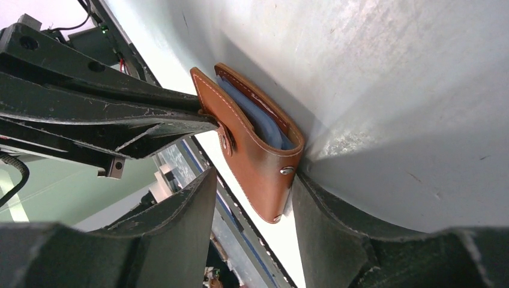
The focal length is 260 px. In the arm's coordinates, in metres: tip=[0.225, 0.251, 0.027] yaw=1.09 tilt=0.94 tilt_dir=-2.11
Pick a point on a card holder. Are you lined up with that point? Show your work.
Card holder: at (262, 164)
Spot straight below the gripper: (253, 173)
Error right in the image: about 0.009 m
Error up in the image: about 0.018 m
Image right, in the arm's axes = (cos(yaw), sin(yaw)) = (cos(1.09), sin(1.09)) = (0.462, 0.887)
Image up, in the arm's axes = (-sin(yaw), cos(yaw)) = (-0.887, 0.462)
Move = error right * image right + error up * image up = 0.009 * (0.462, 0.887) + 0.018 * (-0.887, 0.462) = (-0.012, 0.016) m
New position = tip + move = (0.225, 0.251) + (-0.012, 0.016) = (0.213, 0.267) m
Length of the move = sqrt((-0.012)^2 + 0.016^2) = 0.02000 m
Lined up (within 0.02 m)? 0.02000 >= 0.02, so no
